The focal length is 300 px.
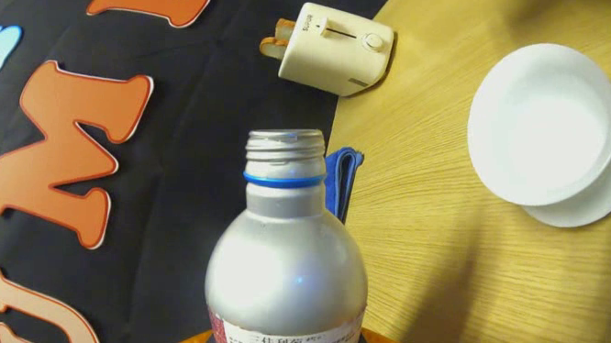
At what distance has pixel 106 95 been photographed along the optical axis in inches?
17.60

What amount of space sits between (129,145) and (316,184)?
1.585 ft

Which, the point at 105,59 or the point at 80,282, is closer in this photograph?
the point at 80,282

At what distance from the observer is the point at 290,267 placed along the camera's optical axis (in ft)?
0.276

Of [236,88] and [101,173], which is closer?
[101,173]

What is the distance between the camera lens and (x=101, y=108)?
43.9cm

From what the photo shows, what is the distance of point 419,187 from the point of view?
0.249m

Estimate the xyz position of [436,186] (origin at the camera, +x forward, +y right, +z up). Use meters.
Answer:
(0.226, 0.108, -0.011)

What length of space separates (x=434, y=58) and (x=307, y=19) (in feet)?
0.592

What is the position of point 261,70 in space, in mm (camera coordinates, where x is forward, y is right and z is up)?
(556, -84, 234)

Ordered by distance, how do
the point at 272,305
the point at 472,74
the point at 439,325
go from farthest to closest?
the point at 472,74, the point at 439,325, the point at 272,305

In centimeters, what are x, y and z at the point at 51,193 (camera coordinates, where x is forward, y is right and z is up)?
(37.5, -44.4, -2.3)

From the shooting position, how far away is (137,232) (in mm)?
430

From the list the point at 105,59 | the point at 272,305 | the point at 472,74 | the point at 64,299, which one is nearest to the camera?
the point at 272,305

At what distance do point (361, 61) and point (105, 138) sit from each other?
448 mm

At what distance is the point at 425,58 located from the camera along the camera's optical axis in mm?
313

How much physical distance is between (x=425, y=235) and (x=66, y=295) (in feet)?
1.875

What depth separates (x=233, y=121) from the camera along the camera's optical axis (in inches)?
21.88

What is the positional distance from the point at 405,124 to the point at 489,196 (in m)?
0.170

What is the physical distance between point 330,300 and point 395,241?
185mm

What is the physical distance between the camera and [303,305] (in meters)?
0.079

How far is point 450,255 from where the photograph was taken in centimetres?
17.7
